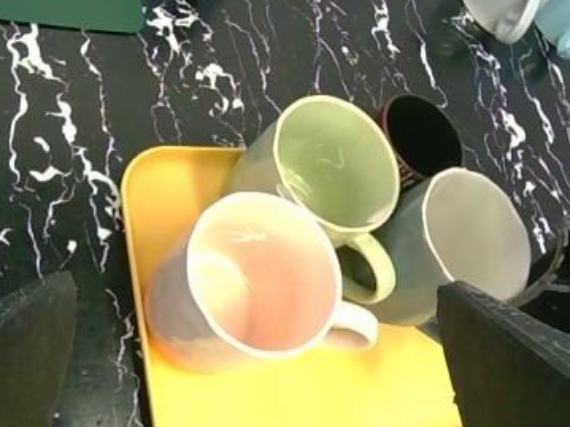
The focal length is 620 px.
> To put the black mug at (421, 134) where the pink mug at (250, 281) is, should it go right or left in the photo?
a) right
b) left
b) left
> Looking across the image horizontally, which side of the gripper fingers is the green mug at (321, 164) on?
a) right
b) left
a) right
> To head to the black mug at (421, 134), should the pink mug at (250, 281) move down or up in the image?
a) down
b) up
b) up
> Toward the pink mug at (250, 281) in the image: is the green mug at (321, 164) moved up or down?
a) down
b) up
a) down
